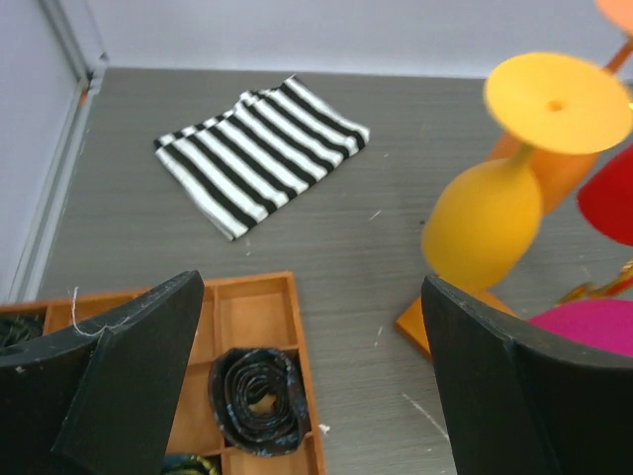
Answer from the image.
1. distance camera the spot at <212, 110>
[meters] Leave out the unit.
0.642
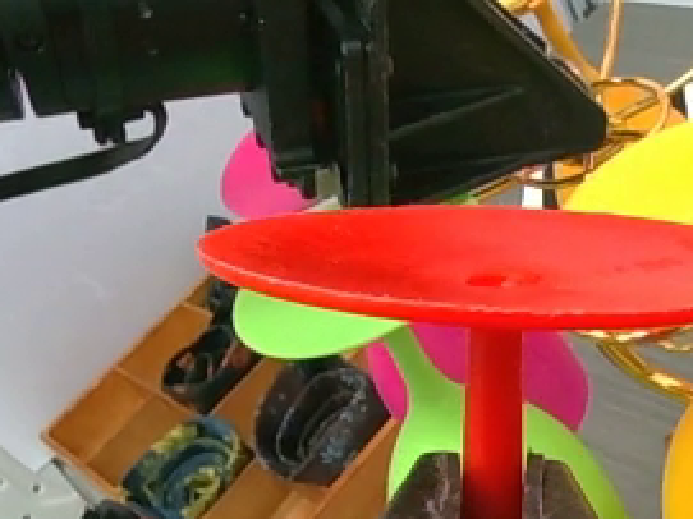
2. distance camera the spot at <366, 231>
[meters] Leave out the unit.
0.150
